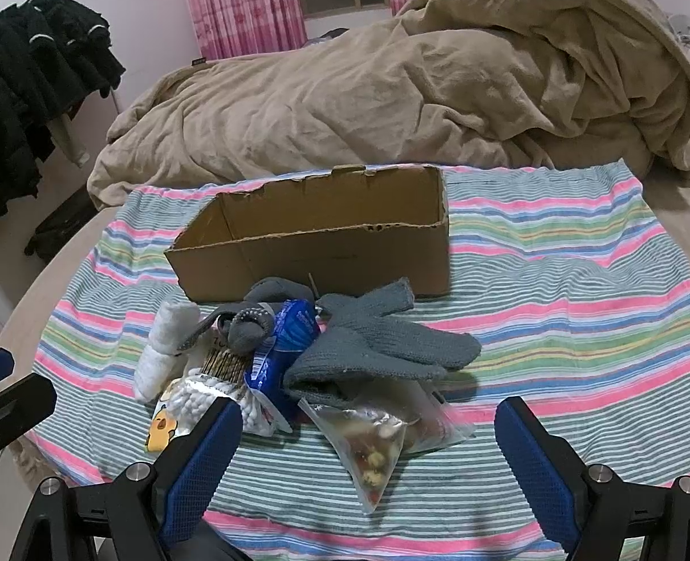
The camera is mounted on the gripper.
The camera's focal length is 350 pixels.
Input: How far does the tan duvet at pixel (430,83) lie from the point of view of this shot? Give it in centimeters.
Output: Roughly 42 cm from the viewpoint.
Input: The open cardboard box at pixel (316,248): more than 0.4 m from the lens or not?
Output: no
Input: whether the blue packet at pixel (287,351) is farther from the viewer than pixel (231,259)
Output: no
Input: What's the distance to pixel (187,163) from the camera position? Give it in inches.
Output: Somewhere near 22 in.
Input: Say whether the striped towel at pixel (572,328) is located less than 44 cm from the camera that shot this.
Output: yes
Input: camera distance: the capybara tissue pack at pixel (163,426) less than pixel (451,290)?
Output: yes
